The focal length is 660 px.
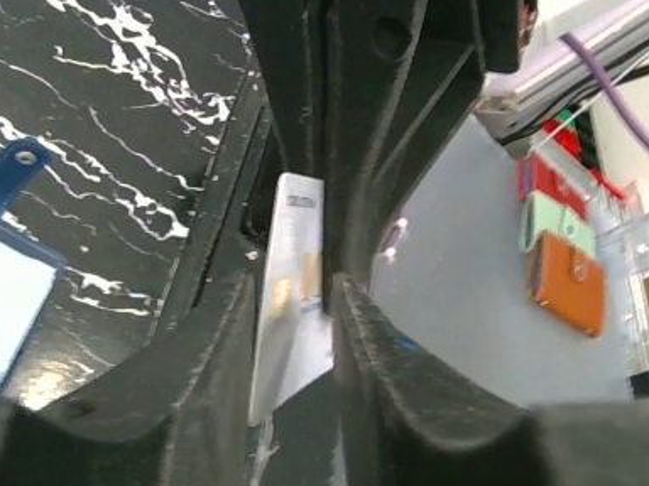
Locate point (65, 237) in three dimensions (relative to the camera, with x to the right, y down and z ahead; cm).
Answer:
(-14.2, -0.3, 35.8)

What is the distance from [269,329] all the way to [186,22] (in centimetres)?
41.0

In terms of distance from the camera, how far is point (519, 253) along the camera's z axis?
692 millimetres

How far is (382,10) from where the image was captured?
5.19 inches

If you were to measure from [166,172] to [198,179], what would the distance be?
2.4 centimetres

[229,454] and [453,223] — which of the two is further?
[453,223]

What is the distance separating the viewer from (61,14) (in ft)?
1.382

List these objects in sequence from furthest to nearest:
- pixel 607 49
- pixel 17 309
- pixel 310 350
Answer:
pixel 607 49 → pixel 17 309 → pixel 310 350

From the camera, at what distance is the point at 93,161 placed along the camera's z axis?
1.282 ft

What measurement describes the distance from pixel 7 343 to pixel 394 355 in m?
0.264

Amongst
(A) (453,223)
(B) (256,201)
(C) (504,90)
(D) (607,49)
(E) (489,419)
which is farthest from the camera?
(C) (504,90)

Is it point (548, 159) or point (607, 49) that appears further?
point (548, 159)

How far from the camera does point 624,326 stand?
783mm

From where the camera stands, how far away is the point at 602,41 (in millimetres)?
682

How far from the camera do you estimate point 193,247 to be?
1.361 feet

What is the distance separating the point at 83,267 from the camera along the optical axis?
1.176ft

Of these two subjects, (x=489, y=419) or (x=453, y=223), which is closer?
(x=489, y=419)

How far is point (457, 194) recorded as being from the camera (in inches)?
25.99

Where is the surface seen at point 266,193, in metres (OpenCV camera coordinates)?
(-0.042, -0.036, 0.473)

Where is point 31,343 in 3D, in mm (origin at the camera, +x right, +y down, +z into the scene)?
(-144, 49, 323)

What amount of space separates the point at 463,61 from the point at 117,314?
10.11 inches

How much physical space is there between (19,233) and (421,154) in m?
0.241

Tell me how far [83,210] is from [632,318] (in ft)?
2.149
